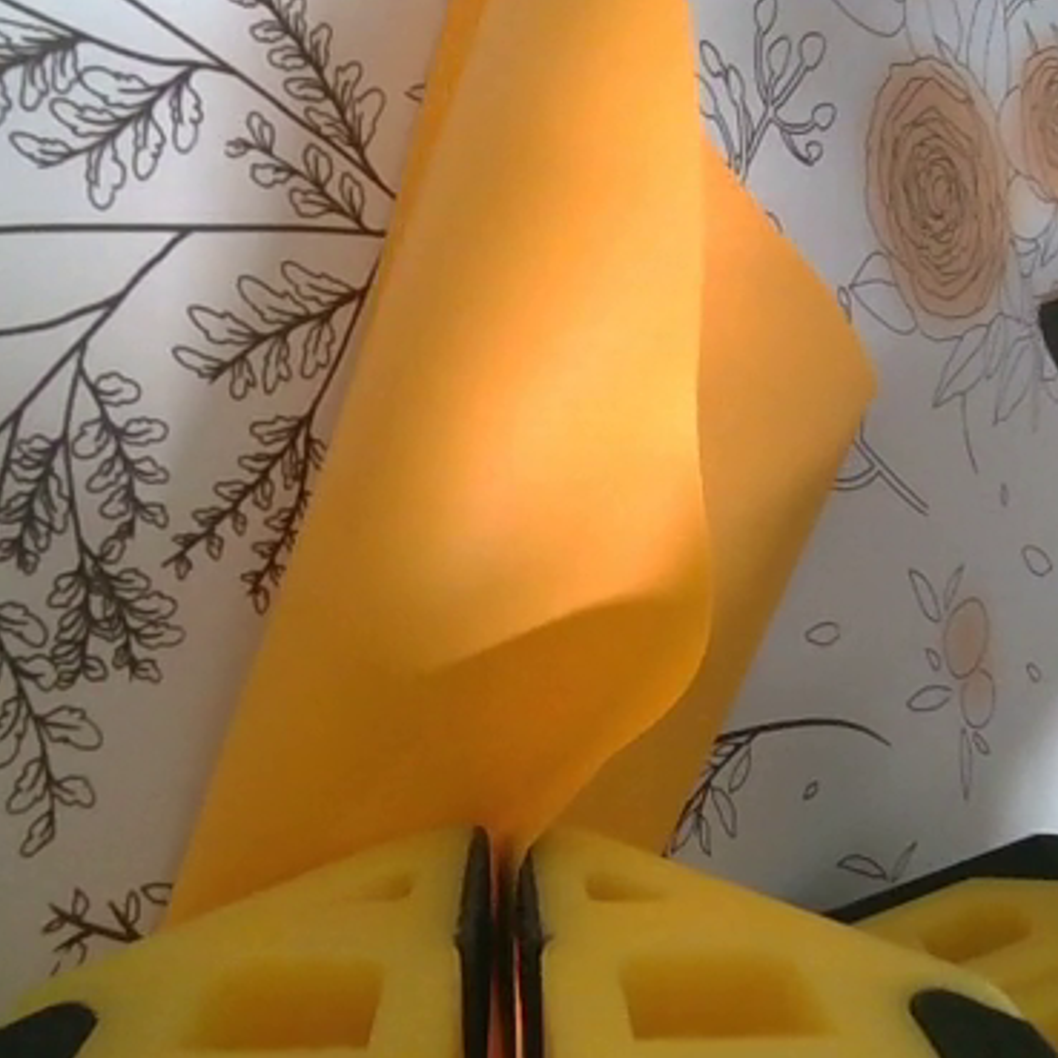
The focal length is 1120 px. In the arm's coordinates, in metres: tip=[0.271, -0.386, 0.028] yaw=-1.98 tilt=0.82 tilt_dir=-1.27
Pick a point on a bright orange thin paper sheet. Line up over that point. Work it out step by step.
Bright orange thin paper sheet: at (615, 382)
Spot straight below the gripper: (491, 874)
Gap right in the picture ≈ 0.014 m
Gap up in the picture ≈ 0.043 m
Picture right, in the arm's axes = (cos(yaw), sin(yaw)) = (cos(-1.98), sin(-1.98)) = (-0.398, -0.917)
Picture up, in the arm's axes = (-sin(yaw), cos(yaw)) = (0.917, -0.398)
Move = gap right * picture right + gap up * picture up = 0.014 * (-0.398, -0.917) + 0.043 * (0.917, -0.398) = (0.034, -0.030) m
New position = tip + move = (0.271, -0.386) + (0.034, -0.030) = (0.305, -0.416) m
Length of the move = sqrt(0.034^2 + (-0.030)^2) = 0.045 m
Lined up to begin with (within 0.02 m)? 0.045 >= 0.02, so no
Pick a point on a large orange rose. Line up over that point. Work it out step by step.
Large orange rose: at (933, 139)
Spot straight below the gripper: (491, 874)
Gap right in the picture ≈ 0.091 m
Gap up in the picture ≈ 0.085 m
Picture right, in the arm's axes = (cos(yaw), sin(yaw)) = (cos(-1.98), sin(-1.98)) = (-0.398, -0.917)
Picture up, in the arm's axes = (-sin(yaw), cos(yaw)) = (0.917, -0.398)
Move = gap right * picture right + gap up * picture up = 0.091 * (-0.398, -0.917) + 0.085 * (0.917, -0.398) = (0.042, -0.117) m
New position = tip + move = (0.271, -0.386) + (0.042, -0.117) = (0.313, -0.503) m
Length of the move = sqrt(0.042^2 + (-0.117)^2) = 0.124 m
Lined up to begin with (within 0.02 m)? 0.124 >= 0.02, so no
